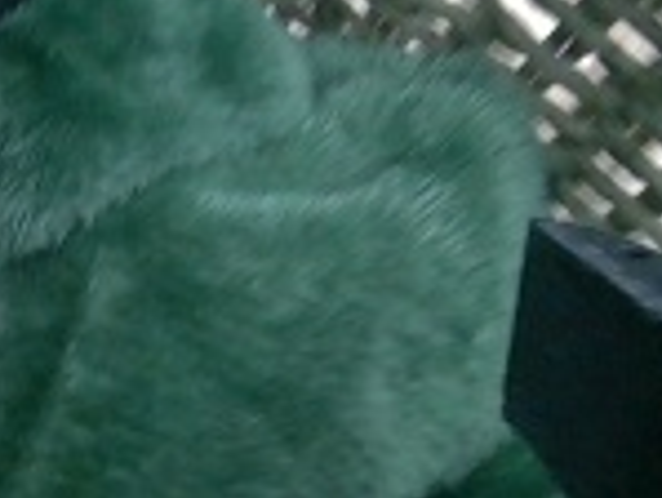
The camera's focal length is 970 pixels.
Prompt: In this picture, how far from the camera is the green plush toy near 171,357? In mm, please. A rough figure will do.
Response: 126

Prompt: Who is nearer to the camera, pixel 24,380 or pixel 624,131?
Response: pixel 24,380

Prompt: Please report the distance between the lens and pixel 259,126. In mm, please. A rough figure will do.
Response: 143

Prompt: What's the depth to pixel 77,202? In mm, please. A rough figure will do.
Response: 131

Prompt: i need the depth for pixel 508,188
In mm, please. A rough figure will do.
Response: 151

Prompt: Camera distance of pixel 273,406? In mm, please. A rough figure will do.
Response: 127

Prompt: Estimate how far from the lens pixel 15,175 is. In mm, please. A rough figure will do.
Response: 131

